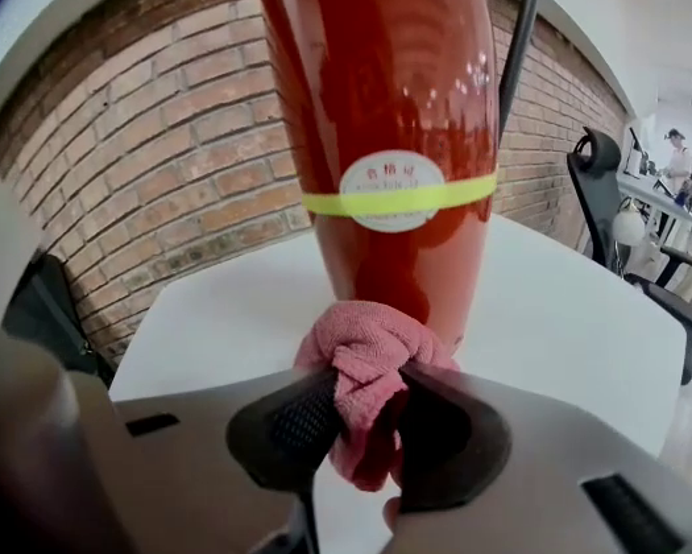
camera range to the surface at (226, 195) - 38 centimeters.
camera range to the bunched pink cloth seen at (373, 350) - 9 centimeters.
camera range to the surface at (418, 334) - 10 centimeters.
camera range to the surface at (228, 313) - 30 centimeters.
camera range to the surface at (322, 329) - 11 centimeters.
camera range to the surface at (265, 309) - 29 centimeters.
